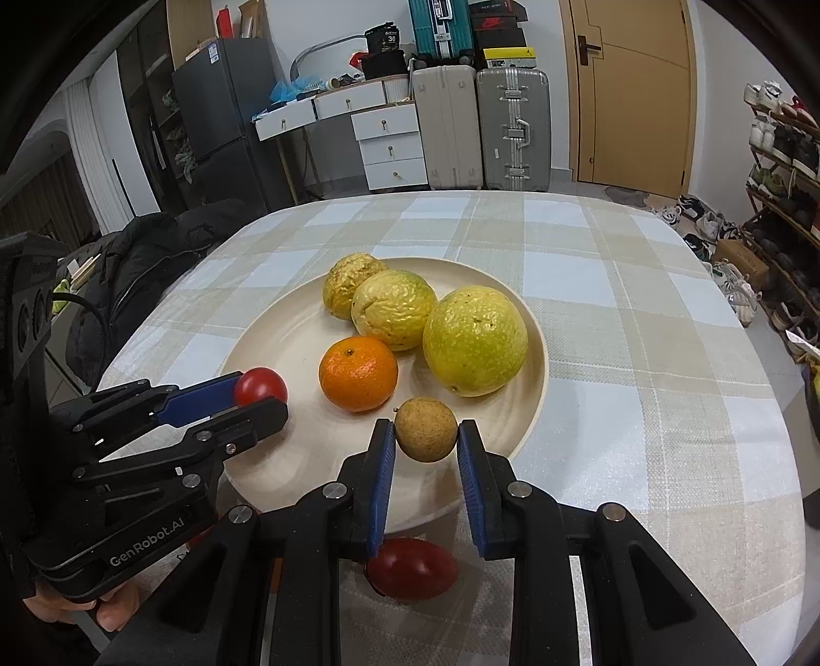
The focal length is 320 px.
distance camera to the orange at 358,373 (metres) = 0.174
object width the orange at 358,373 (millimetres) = 48
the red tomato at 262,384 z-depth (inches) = 6.2
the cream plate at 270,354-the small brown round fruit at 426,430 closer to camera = small brown round fruit
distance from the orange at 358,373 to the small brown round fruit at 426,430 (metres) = 0.063
